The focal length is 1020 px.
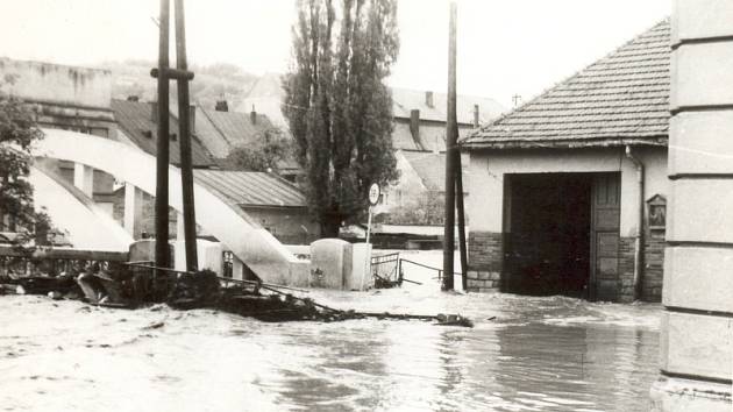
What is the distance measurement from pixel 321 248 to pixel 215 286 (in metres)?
7.60

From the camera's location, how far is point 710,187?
6.77 meters

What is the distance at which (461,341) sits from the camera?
14344 mm

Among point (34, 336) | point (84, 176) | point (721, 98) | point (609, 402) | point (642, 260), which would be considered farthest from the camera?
point (84, 176)

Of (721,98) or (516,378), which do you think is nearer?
(721,98)

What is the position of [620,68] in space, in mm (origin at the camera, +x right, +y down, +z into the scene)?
(5722, -3103, 22938)

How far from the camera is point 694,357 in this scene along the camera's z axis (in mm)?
6832

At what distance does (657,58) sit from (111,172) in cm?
1379

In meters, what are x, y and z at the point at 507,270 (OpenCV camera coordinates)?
(3.23, 1.47, 23.27)

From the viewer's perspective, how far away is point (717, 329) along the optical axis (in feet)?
22.0

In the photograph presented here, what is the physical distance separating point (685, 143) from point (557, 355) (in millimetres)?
6735

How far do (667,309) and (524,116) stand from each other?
1642cm

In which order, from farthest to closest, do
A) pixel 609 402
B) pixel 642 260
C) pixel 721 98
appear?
pixel 642 260, pixel 609 402, pixel 721 98

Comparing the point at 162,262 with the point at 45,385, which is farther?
the point at 162,262

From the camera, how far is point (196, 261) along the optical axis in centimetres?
1953

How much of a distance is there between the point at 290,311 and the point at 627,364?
6.07m

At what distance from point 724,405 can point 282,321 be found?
10422 millimetres

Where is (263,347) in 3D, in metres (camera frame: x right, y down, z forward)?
(-1.33, 1.83, 13.20)

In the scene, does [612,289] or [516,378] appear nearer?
[516,378]

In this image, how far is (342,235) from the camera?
172 feet

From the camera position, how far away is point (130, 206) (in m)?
27.4

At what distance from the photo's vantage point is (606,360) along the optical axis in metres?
12.9

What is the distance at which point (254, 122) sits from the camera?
79.4 m
